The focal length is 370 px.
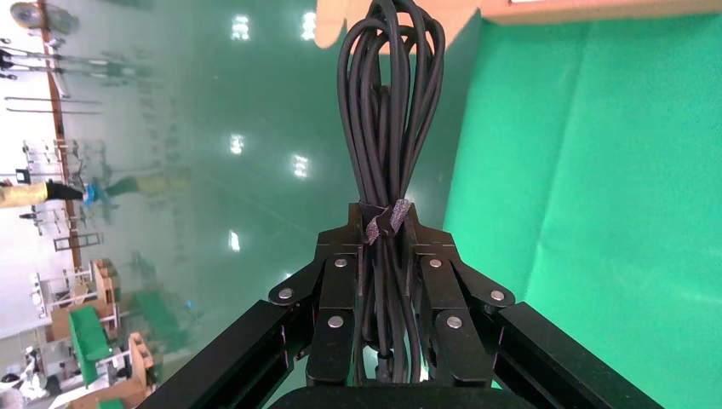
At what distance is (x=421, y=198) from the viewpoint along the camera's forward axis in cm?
47.6

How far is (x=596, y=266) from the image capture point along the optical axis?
354 millimetres

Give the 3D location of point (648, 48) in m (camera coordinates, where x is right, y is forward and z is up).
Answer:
(0.233, 0.299, 0.130)

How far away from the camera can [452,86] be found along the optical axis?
1.381 feet

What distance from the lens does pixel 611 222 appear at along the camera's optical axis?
13.35 inches

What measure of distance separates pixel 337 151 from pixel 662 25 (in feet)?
1.204

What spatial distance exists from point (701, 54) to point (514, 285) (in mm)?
258

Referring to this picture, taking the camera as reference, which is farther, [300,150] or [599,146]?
[300,150]

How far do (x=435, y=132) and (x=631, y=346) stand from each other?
0.294m

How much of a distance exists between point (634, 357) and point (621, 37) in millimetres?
289

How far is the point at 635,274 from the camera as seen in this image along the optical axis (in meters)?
0.334

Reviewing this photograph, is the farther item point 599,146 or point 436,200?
point 436,200

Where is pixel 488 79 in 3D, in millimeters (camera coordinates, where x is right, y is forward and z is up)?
(134, 391, 137)

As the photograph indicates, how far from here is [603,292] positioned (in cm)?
35.4

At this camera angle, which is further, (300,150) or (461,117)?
(300,150)

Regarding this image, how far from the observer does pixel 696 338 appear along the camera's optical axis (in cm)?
31.2

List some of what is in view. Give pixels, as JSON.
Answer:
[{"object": "thick black looped data cable", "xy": [390, 94]}]

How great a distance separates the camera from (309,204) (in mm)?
603
